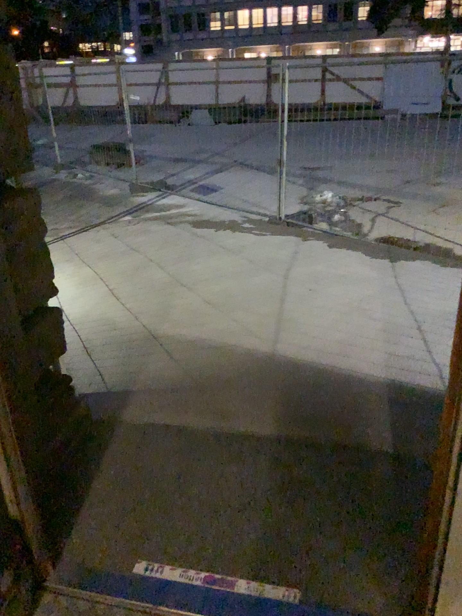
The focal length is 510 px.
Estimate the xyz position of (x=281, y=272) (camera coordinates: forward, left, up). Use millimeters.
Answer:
(4641, -468, 267)

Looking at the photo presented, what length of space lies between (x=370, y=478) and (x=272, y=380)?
88 centimetres

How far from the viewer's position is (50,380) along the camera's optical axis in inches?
86.2

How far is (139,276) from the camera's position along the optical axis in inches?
182

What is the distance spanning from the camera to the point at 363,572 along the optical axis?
5.24 feet

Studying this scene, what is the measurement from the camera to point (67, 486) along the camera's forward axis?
1990 mm

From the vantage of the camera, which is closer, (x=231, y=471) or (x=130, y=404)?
(x=231, y=471)

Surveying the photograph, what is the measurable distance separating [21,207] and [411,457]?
182 centimetres

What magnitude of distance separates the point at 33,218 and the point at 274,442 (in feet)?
4.45

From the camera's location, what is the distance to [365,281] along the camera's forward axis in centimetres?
428

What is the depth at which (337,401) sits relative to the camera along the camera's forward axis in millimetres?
2541

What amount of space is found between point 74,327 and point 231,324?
3.61 ft

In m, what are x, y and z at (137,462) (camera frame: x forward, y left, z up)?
(2.14, 0.39, -0.67)

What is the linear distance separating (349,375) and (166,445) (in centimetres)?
111

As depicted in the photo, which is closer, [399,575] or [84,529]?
[399,575]

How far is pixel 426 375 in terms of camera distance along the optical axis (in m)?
2.78

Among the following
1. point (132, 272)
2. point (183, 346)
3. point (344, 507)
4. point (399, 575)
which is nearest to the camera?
point (399, 575)

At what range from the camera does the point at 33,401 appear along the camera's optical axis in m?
1.94

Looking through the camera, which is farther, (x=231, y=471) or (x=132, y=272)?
(x=132, y=272)

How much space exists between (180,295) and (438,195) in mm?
2629

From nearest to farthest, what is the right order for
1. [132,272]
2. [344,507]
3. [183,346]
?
[344,507], [183,346], [132,272]

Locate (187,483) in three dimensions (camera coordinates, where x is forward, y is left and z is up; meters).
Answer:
(2.01, 0.17, -0.72)

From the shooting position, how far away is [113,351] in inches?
126
